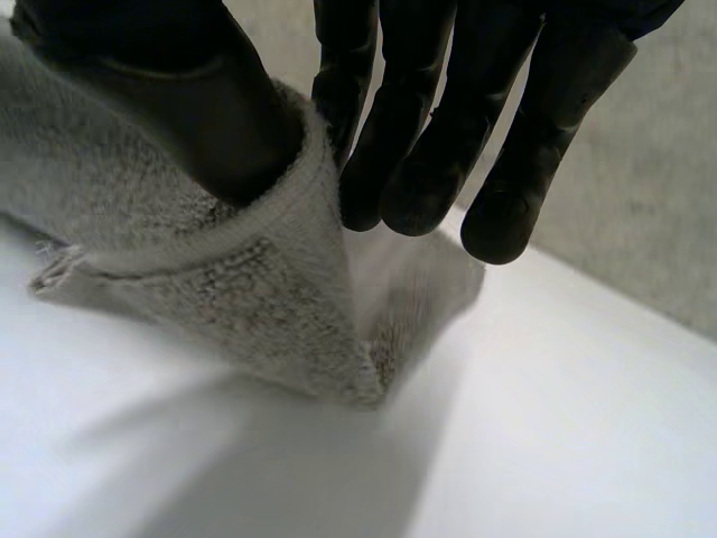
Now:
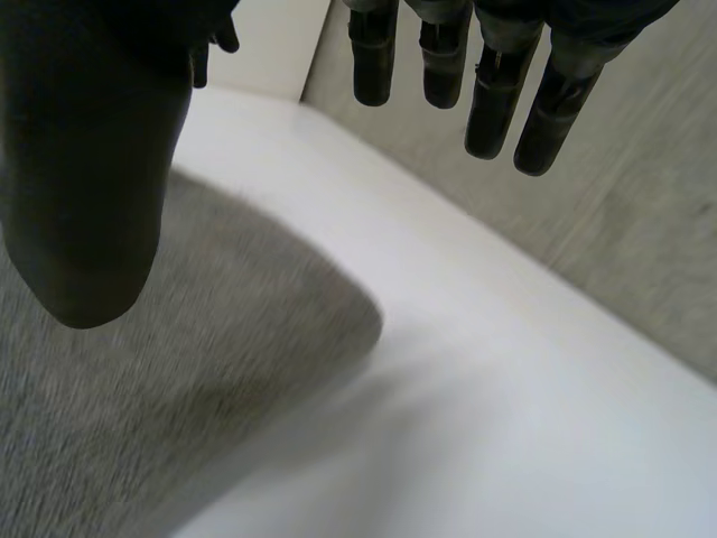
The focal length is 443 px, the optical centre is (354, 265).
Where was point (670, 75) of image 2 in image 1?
out of view
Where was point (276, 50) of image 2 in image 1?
out of view
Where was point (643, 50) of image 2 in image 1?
out of view
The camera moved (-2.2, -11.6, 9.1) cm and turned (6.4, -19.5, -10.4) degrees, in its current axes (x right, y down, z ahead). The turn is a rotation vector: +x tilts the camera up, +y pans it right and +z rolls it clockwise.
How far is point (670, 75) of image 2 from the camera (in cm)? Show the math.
In image 1: out of view, so can't triangulate
Depth: about 46.5 cm
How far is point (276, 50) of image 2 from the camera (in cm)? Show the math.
In image 1: out of view, so can't triangulate
Depth: about 76.5 cm
